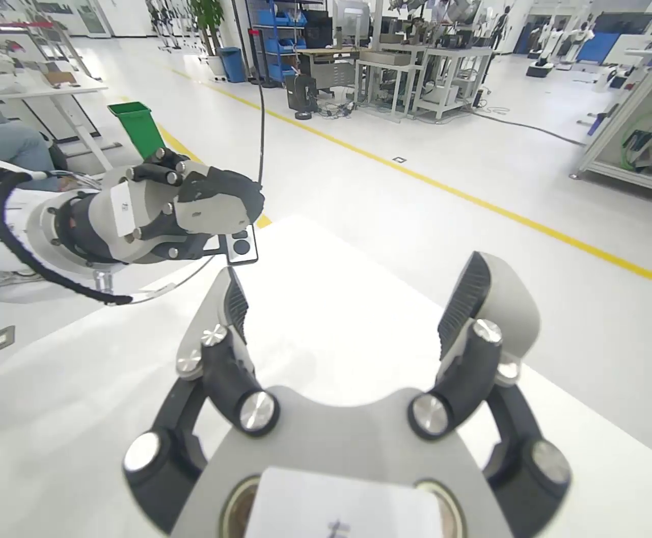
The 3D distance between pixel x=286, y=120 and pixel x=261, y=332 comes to 353.8 centimeters.
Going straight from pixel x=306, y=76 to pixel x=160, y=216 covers 399.6 centimeters.
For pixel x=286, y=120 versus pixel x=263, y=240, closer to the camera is pixel x=263, y=240.
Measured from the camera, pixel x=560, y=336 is 118.3 centimeters away.
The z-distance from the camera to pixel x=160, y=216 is 15.2 centimeters.
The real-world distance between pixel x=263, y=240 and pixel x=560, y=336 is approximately 153.0 centimeters.
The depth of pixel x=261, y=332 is 40.3 centimeters.
